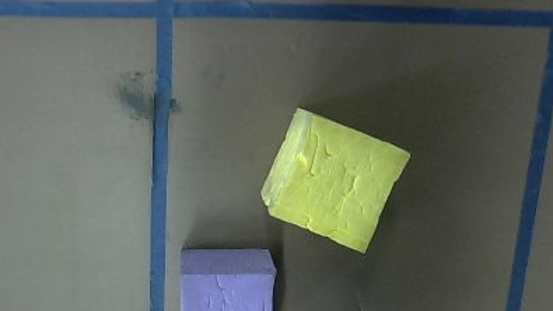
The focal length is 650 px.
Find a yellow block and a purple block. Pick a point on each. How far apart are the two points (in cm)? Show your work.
Yellow block: at (331, 177), depth ≈ 36.1 cm
Purple block: at (226, 282), depth ≈ 37.7 cm
Difference in the image plane ≈ 8.3 cm
Depth difference = 37.7 - 36.1 = 1.6 cm
Total distance = √(difference in the image plane² + depth difference²) = √(8.3² + 1.6²) = 8.5 cm
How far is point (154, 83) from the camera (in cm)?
40.9
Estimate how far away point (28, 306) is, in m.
0.45
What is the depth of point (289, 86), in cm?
40.7
